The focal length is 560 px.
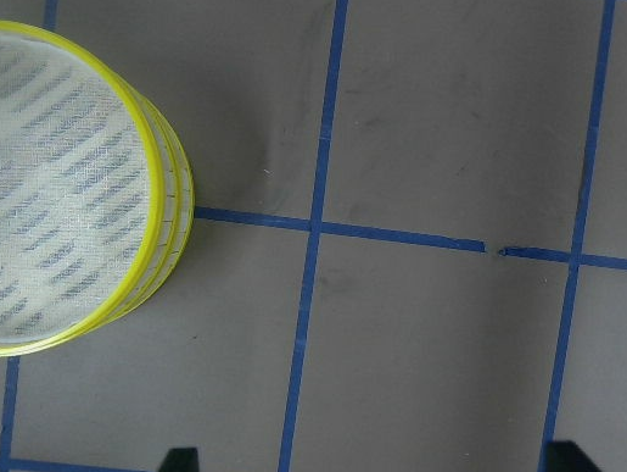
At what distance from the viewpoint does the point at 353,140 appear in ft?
1.61

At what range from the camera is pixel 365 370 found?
1.647 feet

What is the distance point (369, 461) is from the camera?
50.7 cm

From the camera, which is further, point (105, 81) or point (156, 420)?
point (156, 420)

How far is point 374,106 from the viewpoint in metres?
0.49

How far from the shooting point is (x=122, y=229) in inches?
15.82

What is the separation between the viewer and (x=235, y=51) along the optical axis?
48.3 centimetres

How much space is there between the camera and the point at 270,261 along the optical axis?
0.49m

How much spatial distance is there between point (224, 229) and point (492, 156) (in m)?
0.24

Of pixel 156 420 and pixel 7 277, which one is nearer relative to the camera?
pixel 7 277

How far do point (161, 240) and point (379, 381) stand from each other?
0.24 metres

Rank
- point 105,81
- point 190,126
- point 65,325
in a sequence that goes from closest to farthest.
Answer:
point 105,81, point 65,325, point 190,126

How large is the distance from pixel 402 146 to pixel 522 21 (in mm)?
152

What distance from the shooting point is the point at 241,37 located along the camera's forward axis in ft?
1.58

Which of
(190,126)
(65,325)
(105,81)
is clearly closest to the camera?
(105,81)

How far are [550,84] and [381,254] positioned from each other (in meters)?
0.21

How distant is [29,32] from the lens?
359 millimetres

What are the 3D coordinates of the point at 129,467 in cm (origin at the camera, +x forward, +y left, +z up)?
(50.1, 16.3, -20.5)

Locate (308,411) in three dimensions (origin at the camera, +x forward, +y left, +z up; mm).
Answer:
(502, 4, -157)

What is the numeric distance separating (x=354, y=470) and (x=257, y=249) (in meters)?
0.22

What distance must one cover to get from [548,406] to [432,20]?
1.188 ft

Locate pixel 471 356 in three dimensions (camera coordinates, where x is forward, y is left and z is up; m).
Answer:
(0.504, -0.143, -0.109)
